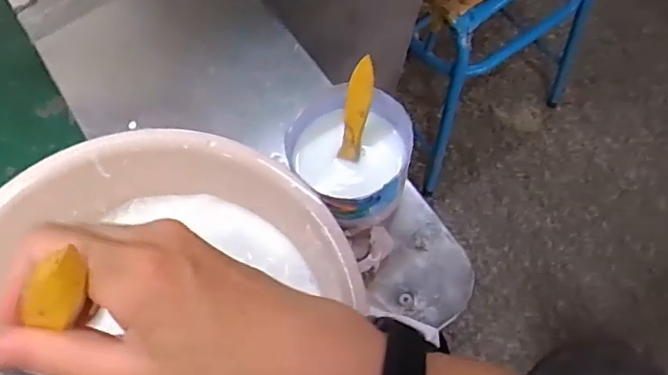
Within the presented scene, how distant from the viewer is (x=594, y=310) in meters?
1.234

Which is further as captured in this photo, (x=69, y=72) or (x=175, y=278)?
(x=69, y=72)

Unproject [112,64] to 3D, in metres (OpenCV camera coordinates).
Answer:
(-0.248, -0.138, 0.630)

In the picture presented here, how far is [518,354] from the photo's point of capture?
1.202 m

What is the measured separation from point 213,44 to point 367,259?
12.17 inches

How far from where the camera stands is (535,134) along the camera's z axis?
137.9 cm

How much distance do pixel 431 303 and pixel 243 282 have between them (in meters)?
0.298

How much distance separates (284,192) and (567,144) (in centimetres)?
115.3

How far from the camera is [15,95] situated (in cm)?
62.4

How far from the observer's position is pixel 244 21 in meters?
0.633

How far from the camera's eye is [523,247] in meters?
1.272

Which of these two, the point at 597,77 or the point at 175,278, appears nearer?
the point at 175,278

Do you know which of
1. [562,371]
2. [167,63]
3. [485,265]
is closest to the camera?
[167,63]

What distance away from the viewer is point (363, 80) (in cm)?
46.1

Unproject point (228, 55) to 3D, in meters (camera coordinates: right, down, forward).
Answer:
(-0.116, -0.145, 0.618)

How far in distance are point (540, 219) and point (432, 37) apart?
57.1cm

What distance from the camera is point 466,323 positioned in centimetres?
126.1

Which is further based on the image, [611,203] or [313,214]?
[611,203]

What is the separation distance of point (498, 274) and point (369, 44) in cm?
68.4

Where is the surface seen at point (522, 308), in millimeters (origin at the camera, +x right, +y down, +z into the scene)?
(417, 267, 1241)

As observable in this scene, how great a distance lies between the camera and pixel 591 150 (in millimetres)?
1356

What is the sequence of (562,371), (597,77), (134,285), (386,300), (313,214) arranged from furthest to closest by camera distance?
(597,77) → (562,371) → (386,300) → (313,214) → (134,285)

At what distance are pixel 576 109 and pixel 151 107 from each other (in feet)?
3.820
